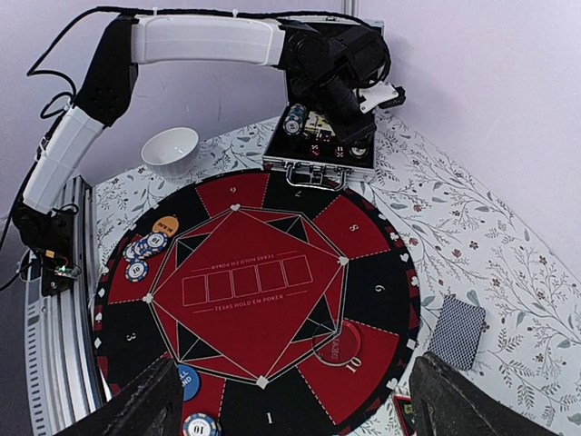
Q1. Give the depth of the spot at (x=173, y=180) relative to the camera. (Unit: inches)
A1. Looks like 22.7 inches.

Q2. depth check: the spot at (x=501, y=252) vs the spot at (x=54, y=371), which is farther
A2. My answer is the spot at (x=501, y=252).

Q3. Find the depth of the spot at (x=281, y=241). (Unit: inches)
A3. 18.4 inches or so.

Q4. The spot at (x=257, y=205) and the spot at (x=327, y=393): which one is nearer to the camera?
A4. Closer: the spot at (x=327, y=393)

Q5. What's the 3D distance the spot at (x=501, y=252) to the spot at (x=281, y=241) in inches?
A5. Somewhere around 14.4 inches.

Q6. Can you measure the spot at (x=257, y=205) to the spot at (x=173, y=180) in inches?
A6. 7.5 inches

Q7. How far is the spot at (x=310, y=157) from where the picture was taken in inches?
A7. Close to 22.3 inches.

